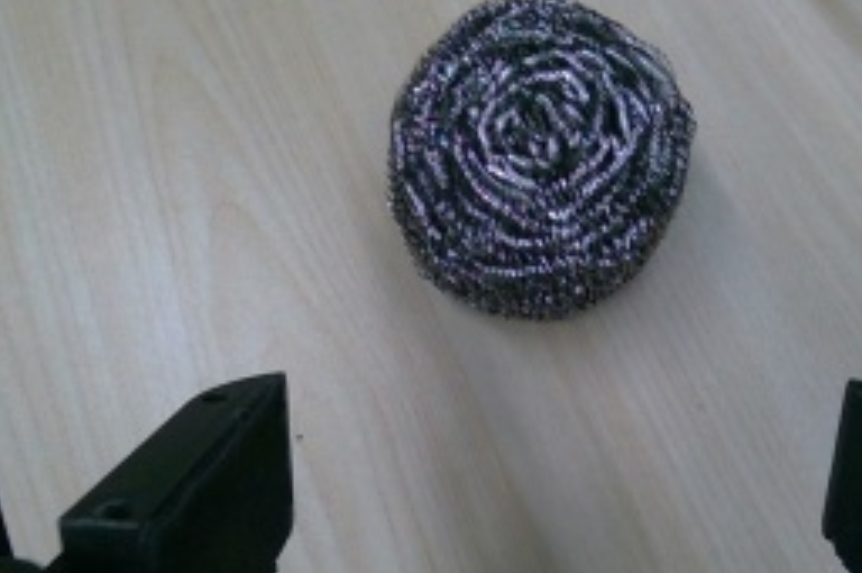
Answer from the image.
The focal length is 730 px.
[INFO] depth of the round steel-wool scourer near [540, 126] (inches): 5.2
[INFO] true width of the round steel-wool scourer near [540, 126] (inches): 2.2
